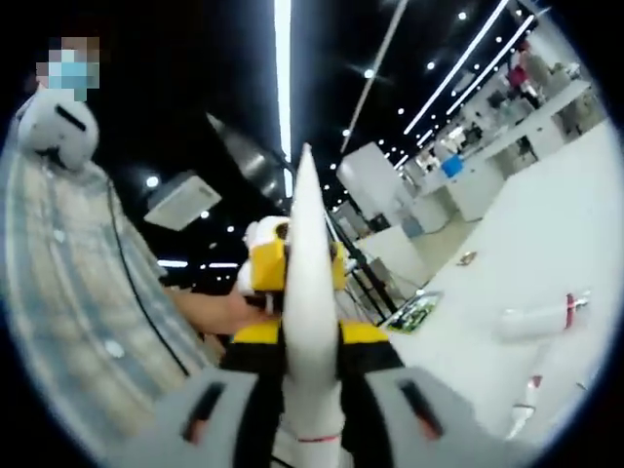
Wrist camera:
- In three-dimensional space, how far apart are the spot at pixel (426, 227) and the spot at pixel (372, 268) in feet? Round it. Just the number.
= 7
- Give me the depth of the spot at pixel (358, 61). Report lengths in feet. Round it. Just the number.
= 7
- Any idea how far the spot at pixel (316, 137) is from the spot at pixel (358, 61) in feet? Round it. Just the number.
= 6
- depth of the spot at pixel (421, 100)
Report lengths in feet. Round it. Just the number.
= 12
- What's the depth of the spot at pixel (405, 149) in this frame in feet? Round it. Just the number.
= 17
